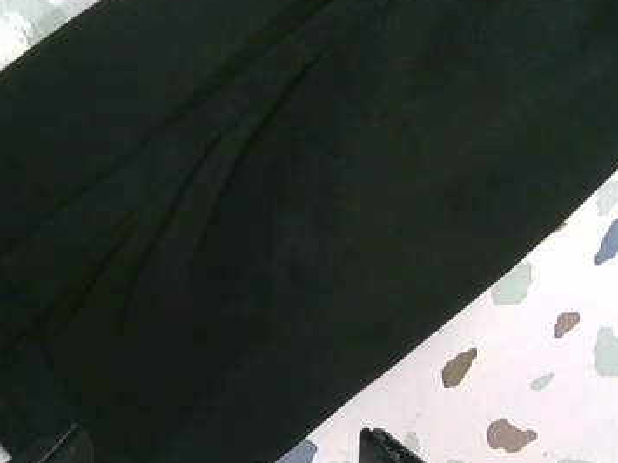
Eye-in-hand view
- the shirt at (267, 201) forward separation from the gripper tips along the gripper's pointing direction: 6.8 cm.
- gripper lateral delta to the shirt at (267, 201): 1.1 cm to the right.
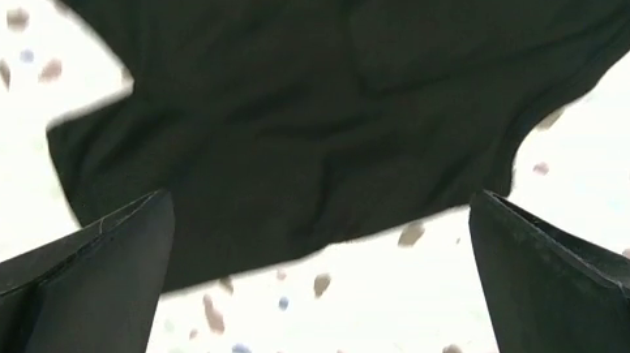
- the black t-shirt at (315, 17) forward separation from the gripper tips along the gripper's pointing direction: 18.6 cm.
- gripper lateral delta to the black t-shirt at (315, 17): 0.5 cm to the left.
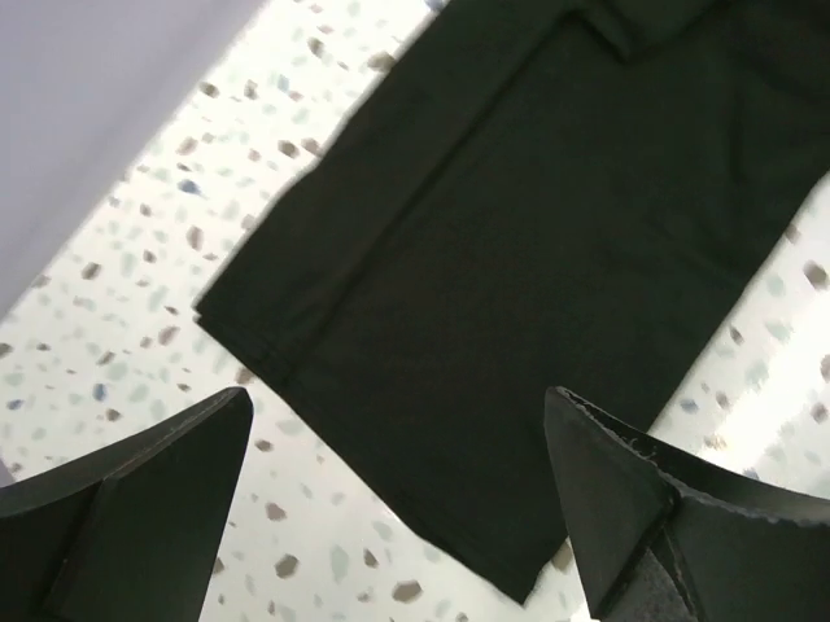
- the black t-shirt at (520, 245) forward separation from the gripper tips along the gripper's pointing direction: 20.8 cm.
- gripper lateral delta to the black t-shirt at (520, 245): 8.2 cm to the right.
